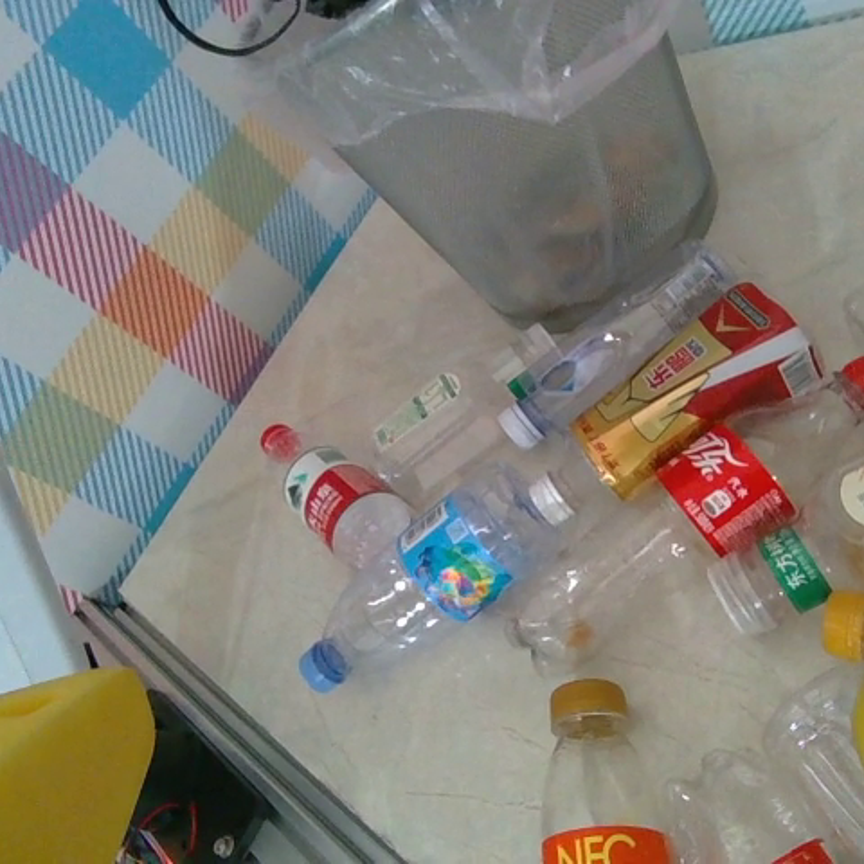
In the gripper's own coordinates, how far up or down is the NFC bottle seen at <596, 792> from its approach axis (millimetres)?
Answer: 222 millimetres down.
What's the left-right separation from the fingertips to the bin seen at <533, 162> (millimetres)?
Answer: 24 millimetres right.
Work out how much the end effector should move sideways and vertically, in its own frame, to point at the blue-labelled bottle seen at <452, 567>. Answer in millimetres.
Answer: 24 millimetres left, then 184 millimetres down.
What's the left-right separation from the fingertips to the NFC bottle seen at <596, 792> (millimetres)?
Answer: 48 millimetres right.
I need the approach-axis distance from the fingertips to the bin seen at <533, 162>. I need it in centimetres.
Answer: 39.2 centimetres.
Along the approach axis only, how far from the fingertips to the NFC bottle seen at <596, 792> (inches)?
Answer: 6.0 inches.
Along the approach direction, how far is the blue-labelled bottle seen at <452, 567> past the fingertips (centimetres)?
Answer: 27.4 centimetres.
